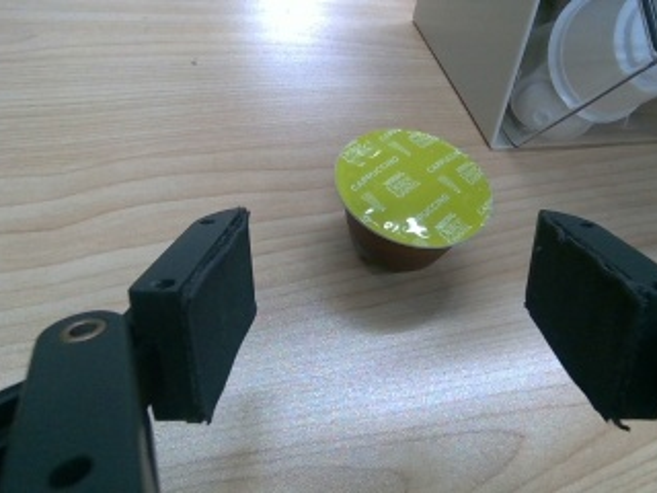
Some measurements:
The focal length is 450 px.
Camera-to-surface at (469, 138) range? Report lengths in cm. Round it. Leave out the unit.
22
distance from camera to the surface at (72, 257)? Report lengths in cm. Round it. Leave out the unit.
16
How much further from the camera does the surface at (619, 222) appear to be than the surface at (116, 315)? Report lengths in cm. Round it. Leave out the unit.
12
Tell which is farther away: the surface at (159, 374) or the surface at (196, 204).
surface at (196, 204)
How long would a straight line from the surface at (7, 263) to the surface at (116, 315) be? Report lengths in cm. Round it. Leave out the unit.
11
Could you estimate how far the surface at (7, 263) is from the camera? Report lengths in cm. Round it. Leave out the unit.
16
Checking: how far is the surface at (159, 374) from the surface at (196, 204)? Report lengths in cm. Round it. Leave out the unit.
11
distance the surface at (619, 222) and the surface at (72, 257)
Report lengths in cm. Round it. Leave out the unit.
22
